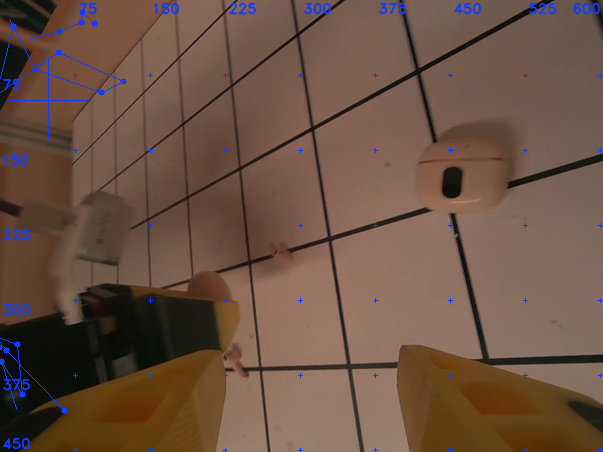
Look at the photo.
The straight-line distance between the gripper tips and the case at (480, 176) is 16.7 cm.
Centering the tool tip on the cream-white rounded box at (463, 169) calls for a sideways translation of 9.2 cm right.
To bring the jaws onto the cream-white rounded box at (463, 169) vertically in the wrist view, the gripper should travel 0.8 cm up.
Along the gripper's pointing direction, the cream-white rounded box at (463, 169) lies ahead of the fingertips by 14.1 cm.
